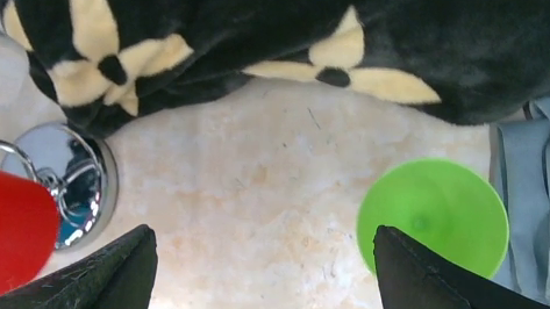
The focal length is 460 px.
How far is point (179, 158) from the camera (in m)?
0.48
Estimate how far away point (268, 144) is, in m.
0.46
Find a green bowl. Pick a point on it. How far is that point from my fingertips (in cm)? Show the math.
Where the fingertips would meet: pixel (267, 234), depth: about 14.9 cm
Green bowl: pixel (435, 200), depth: about 26.4 cm
Ahead = object depth - fingertip depth = 26.4 - 14.9 = 11.5 cm
Right of the fingertips: about 9.5 cm
Down from the fingertips: about -0.4 cm
Distance = sqrt(ahead^2 + right^2 + down^2) = sqrt(11.5^2 + 9.5^2 + (-0.4)^2) = 14.9 cm
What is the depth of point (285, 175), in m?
0.45
